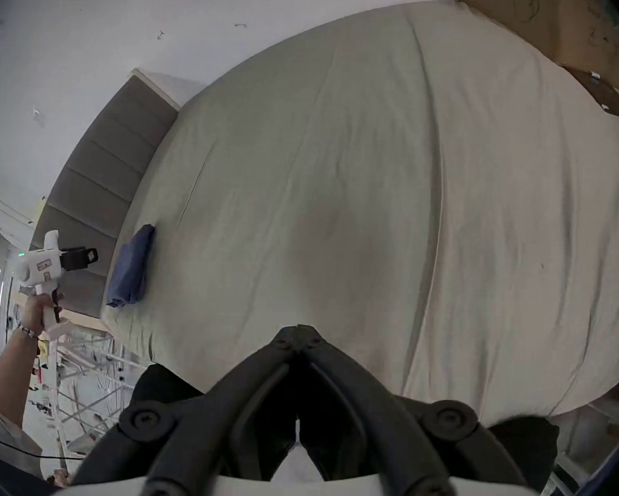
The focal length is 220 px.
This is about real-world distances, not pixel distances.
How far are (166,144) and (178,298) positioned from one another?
0.782 meters

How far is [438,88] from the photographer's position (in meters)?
0.262

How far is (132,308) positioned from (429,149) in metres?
0.710

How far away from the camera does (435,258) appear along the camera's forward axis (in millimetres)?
205

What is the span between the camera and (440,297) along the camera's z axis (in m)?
0.191

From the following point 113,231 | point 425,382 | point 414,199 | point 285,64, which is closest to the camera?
point 425,382

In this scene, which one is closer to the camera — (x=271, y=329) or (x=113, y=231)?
(x=271, y=329)

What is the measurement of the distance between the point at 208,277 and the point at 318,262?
193mm

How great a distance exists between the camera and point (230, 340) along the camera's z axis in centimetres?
27.7

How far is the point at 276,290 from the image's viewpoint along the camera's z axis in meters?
0.274

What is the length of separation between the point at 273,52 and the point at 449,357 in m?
1.010

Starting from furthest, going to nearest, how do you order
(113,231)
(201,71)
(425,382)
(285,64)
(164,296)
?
(201,71)
(113,231)
(285,64)
(164,296)
(425,382)

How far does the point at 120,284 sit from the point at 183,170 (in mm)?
355

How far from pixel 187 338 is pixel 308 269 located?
24.4 centimetres

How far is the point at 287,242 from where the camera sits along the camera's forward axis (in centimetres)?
29.0

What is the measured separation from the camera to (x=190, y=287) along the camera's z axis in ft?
1.144

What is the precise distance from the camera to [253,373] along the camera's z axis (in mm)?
67

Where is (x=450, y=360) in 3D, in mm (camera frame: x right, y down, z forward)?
(136, 108, 167)

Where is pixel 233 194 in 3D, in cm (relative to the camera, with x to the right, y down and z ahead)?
(-13.9, -9.7, 37.8)

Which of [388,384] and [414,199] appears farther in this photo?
[414,199]

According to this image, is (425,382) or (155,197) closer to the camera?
(425,382)

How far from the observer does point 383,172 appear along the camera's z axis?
26.2 cm

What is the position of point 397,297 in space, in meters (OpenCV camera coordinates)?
(0.089, 0.050, 0.210)
